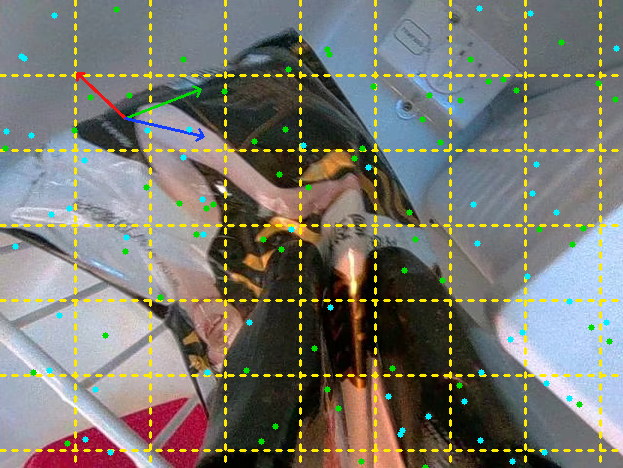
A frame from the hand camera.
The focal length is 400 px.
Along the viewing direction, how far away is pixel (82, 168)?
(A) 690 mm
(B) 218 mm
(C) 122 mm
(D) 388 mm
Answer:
C
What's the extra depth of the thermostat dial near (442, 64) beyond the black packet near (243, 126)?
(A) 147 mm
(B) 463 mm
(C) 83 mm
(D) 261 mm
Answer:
A
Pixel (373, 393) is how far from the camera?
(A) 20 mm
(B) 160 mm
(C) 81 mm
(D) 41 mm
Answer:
C
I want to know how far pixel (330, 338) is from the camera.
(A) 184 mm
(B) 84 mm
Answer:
B
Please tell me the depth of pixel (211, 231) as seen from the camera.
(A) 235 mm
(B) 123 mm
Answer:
B
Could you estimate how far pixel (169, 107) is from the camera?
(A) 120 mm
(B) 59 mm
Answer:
A
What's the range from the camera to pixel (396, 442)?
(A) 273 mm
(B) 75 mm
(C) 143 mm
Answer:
B
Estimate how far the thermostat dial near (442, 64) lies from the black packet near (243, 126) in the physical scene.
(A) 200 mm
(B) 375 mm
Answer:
A
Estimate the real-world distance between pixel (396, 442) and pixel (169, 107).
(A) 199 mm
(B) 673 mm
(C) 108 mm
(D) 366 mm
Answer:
C
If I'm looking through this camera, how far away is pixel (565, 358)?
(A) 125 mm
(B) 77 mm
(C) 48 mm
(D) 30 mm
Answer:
B
